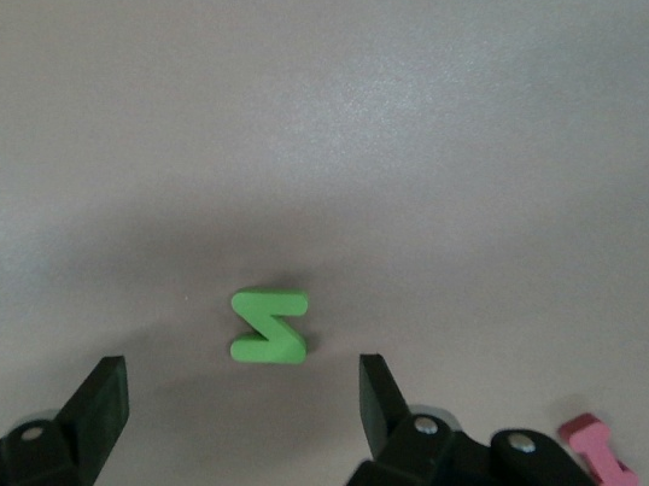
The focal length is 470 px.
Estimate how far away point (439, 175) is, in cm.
19.6
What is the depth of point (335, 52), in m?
0.195
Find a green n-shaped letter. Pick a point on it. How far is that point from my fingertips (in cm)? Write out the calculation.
Where the fingertips would meet: at (243, 368), depth ≈ 16.4 cm
Green n-shaped letter: at (275, 341), depth ≈ 19.6 cm
Ahead = object depth - fingertip depth = 19.6 - 16.4 = 3.2 cm
Right of the fingertips ≈ 1.2 cm
Down from the fingertips ≈ 0.1 cm
Total distance = √(ahead² + right² + down²) = √(3.2² + 1.2² + 0.1²) = 3.4 cm
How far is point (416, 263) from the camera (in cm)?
19.7
